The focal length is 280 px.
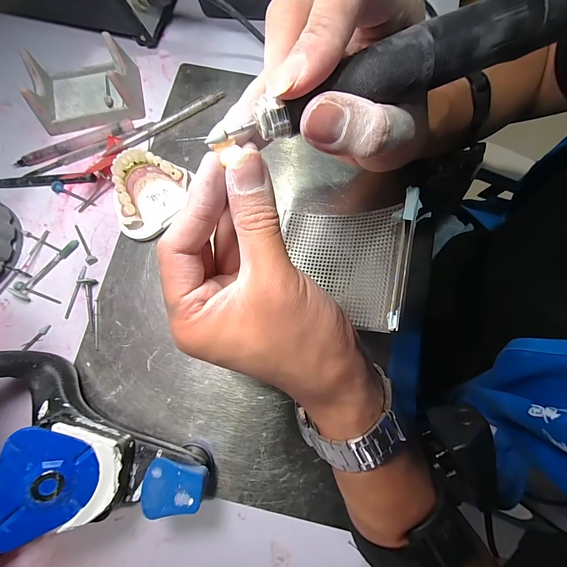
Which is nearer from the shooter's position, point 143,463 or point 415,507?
point 415,507

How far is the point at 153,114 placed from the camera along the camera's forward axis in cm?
29.2

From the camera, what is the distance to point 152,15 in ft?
0.929

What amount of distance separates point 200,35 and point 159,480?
1.418 feet

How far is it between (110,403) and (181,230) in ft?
0.658

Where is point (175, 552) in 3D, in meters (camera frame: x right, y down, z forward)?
(-0.083, 0.208, 0.218)

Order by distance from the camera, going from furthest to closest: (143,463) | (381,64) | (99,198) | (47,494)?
(99,198)
(143,463)
(47,494)
(381,64)

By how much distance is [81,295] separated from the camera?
10.08 inches

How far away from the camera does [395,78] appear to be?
11.2cm

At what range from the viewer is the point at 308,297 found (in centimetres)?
12.2

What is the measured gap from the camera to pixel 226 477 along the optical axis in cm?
22.6

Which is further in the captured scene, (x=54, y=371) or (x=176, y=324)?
(x=54, y=371)

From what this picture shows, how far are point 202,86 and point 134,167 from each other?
5.04 inches

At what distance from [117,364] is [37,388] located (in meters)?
0.055

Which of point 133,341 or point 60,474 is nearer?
point 60,474

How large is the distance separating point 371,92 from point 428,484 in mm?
205

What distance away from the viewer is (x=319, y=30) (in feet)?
0.320

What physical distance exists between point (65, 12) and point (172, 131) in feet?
0.559

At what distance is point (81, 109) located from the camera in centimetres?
28.3

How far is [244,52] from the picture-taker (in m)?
0.305

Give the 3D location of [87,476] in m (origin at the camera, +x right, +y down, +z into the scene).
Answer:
(-0.128, 0.125, 0.183)

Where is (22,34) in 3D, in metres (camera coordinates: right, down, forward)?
(-0.297, -0.283, 0.313)

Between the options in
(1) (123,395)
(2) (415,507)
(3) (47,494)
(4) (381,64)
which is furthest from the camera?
(1) (123,395)
